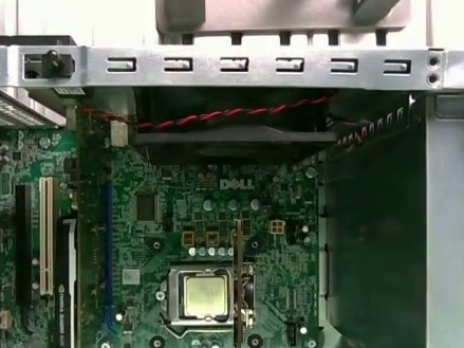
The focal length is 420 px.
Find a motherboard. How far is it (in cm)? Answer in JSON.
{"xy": [119, 273], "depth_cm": 32.0}
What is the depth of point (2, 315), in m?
0.31
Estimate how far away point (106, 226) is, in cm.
30.3
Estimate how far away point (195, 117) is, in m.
0.17
